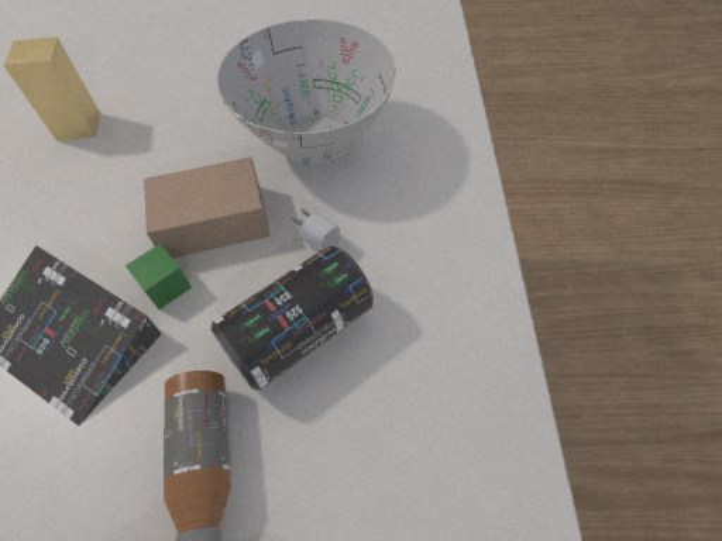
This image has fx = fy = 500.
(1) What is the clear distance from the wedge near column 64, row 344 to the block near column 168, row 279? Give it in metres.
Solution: 0.016
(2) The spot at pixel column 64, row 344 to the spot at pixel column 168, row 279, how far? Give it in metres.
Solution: 0.099
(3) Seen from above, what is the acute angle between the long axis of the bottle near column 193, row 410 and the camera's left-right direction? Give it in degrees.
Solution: 79
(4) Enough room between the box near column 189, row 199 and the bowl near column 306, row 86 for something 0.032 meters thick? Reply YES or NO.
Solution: NO
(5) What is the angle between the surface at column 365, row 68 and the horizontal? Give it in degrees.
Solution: 63
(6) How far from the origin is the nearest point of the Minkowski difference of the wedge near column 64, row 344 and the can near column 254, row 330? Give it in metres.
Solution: 0.058
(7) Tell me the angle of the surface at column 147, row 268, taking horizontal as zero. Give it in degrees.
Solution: 0
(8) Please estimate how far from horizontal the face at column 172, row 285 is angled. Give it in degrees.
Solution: 90
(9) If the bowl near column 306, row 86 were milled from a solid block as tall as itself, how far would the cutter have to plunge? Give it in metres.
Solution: 0.090
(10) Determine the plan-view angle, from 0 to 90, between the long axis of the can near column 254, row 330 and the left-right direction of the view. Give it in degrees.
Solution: 39
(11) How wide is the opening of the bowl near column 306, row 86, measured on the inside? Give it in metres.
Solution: 0.172
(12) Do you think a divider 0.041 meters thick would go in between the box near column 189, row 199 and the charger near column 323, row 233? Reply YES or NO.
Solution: NO
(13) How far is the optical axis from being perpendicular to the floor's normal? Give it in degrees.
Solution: 58
